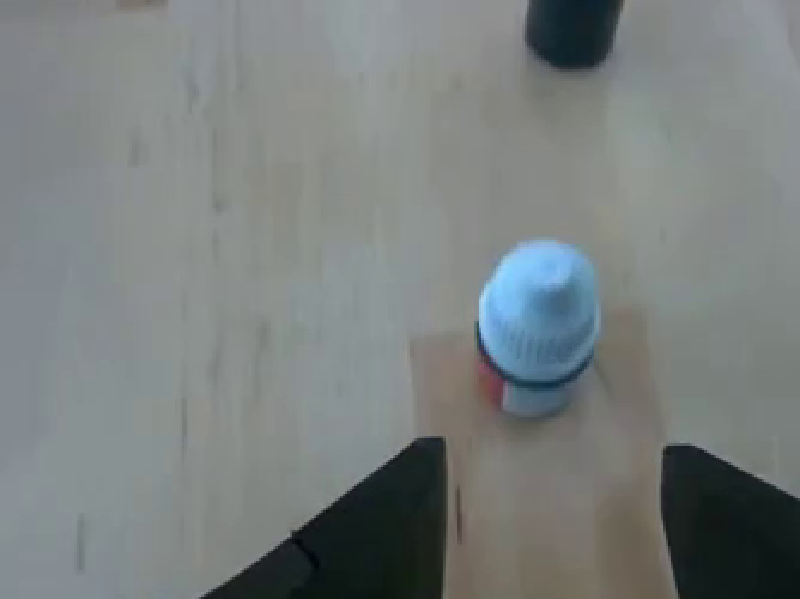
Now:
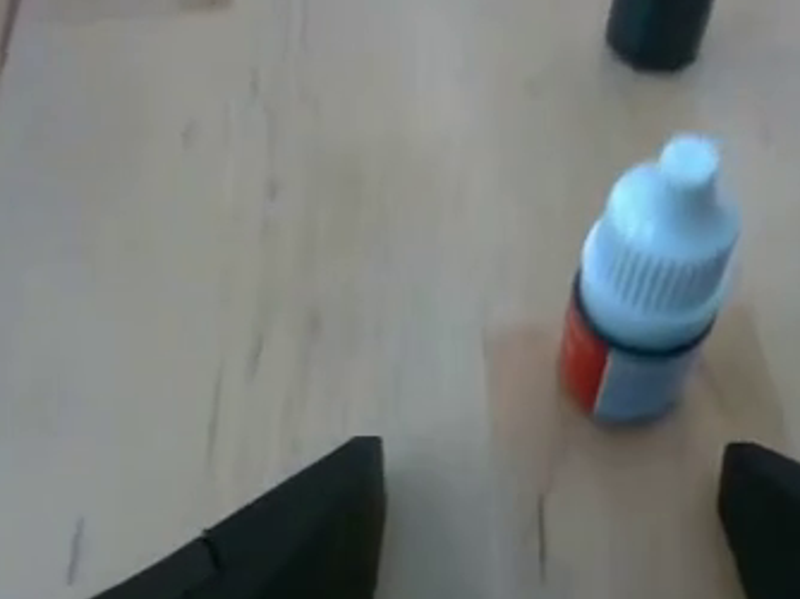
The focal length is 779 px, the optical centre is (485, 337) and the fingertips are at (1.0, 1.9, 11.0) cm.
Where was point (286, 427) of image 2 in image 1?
[246, 430]
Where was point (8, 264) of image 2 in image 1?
out of view
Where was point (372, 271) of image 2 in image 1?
[313, 283]
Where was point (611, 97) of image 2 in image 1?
[529, 96]
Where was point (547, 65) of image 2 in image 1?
[470, 61]
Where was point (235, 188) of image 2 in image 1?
[183, 200]
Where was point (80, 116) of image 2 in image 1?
[31, 129]
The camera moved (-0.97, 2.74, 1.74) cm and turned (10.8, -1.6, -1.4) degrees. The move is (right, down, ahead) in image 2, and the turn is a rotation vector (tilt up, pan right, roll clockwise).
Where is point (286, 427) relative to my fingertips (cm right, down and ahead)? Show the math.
Same point in image 1: (246, 430)
Lens distortion: small
Corrected for the turn = (246, 430) rotated by (-10.8, 1.6, 1.4) degrees = (256, 577)
Disparity in y = 577 - 427 = 150 px
Pixels from centre = 577 - 337 = 240 px
Depth = (focal length * move down - pixels from centre * move ahead) / disparity = (779 * 2.74 - 240 * 1.74) / 150 = (2134.46 - 417.6) / 150 = 1716.86 / 150 = 11.4 cm
Right of the camera = (x - centre x) * depth / focal length = (286 - 485) * 11.4 / 779 = -2.9 cm
Down from the camera = (y - centre y) * depth / focal length = (427 - 337) * 11.4 / 779 = 1.3 cm
Offset = (right, down, depth) - fingertips = (-2.9, 1.3, 11.4) - (1.0, 1.9, 11.0) = (-3.9, -0.6, 0.4) cm
If I closed now, would that point be between the fingertips? maybe
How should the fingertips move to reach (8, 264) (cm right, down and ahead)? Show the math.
Same point in image 1: out of view, so can't triangulate
Estimated depth ~ 12.7 cm
Right of the camera = (x - centre x) * depth / focal length = (8 - 485) * 12.7 / 779 = -7.8 cm
Down from the camera = (y - centre y) * depth / focal length = (264 - 337) * 12.7 / 779 = -1.2 cm
Offset = (right, down, depth) - fingertips = (-7.8, -1.2, 12.7) - (1.0, 1.9, 11.0) = (-8.8, -3.1, 1.7) cm
If I closed now, would that point be between the fingertips? no
